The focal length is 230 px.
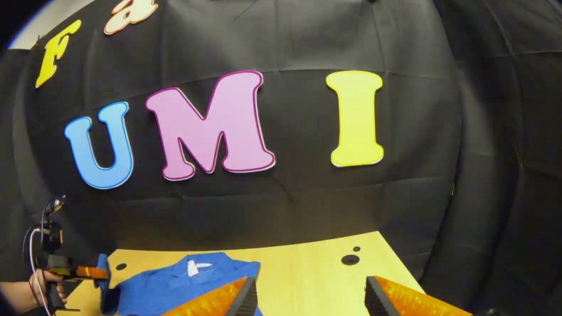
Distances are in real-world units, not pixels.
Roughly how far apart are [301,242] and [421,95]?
0.721m

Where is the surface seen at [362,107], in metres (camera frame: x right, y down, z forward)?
(0.246, -0.183, 0.654)

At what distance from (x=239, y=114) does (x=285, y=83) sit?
0.168 m

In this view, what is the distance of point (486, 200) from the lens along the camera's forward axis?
1.757ft

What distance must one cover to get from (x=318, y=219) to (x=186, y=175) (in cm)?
46.3

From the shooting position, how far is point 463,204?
24.51 inches

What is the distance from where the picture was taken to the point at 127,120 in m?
0.652

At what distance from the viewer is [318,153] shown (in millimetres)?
678

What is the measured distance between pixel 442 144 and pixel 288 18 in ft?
2.339

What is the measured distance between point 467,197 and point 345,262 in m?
0.530

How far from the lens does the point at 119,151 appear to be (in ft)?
2.198

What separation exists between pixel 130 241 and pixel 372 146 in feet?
3.388

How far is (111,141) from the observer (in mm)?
662

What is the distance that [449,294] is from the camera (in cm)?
58.1

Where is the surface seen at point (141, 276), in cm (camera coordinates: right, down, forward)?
(-50.6, 44.9, 58.7)

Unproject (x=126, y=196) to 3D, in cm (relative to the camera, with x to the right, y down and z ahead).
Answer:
(-58.6, 14.5, 70.6)

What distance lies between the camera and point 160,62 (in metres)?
0.617

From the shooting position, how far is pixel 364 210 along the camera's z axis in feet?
2.354
